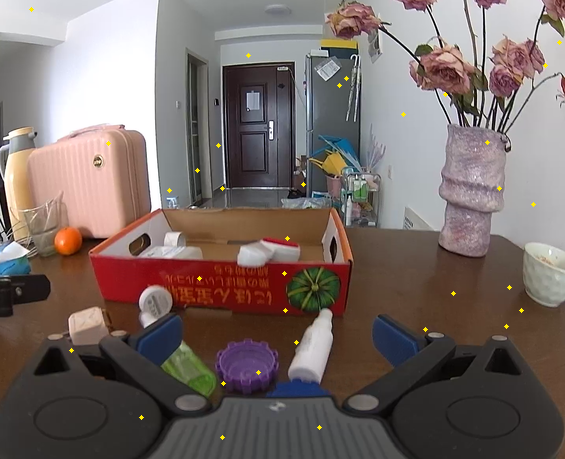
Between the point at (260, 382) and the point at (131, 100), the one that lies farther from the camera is the point at (131, 100).
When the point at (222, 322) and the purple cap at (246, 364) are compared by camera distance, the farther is the point at (222, 322).
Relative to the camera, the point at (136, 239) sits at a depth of 45.4 cm.
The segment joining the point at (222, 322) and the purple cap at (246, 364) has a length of 9.7 cm.
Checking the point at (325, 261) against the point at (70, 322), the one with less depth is the point at (70, 322).
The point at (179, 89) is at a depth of 302.0 cm.
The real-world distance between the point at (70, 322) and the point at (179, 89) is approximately 342.3 cm.
